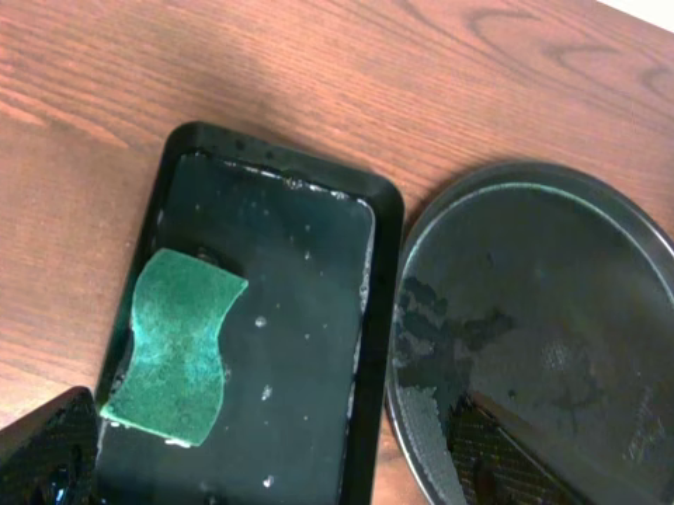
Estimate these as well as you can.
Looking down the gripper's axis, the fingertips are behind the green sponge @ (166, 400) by 5.7 inches.
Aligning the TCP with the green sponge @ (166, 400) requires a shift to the left.
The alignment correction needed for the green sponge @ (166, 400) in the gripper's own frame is 2.6 inches to the left and 5.4 inches down.
